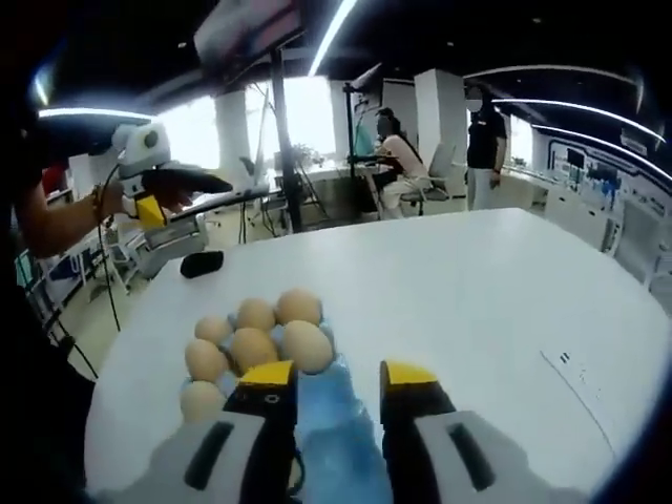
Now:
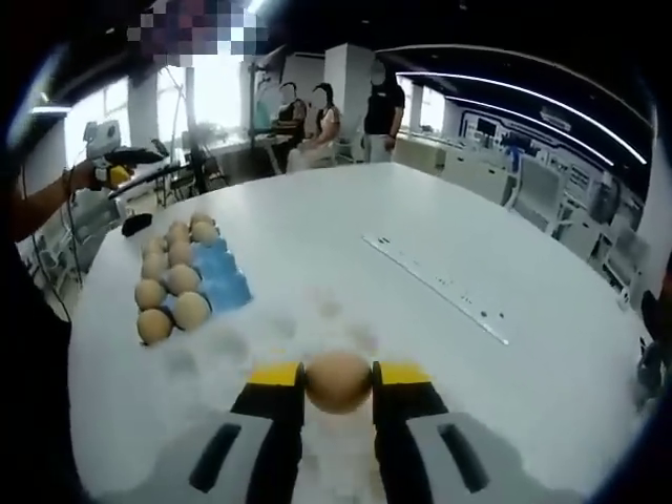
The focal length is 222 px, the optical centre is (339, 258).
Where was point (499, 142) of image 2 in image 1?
[586, 174]
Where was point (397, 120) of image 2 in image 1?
[500, 152]
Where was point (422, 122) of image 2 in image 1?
[514, 154]
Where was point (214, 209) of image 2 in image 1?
[316, 265]
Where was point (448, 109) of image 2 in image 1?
[536, 139]
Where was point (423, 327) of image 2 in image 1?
out of view
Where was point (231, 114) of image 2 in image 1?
[325, 140]
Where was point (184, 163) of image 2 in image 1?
[274, 188]
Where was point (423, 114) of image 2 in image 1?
[513, 146]
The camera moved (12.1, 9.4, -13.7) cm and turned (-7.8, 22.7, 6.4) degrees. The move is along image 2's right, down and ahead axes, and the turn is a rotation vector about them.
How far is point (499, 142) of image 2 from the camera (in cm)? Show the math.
In image 1: (586, 174)
Lens distortion: too large to triangulate
Estimated depth: about 379.3 cm
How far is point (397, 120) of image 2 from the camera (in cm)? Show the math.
In image 1: (500, 152)
Lens distortion: too large to triangulate
Estimated depth: about 165.2 cm
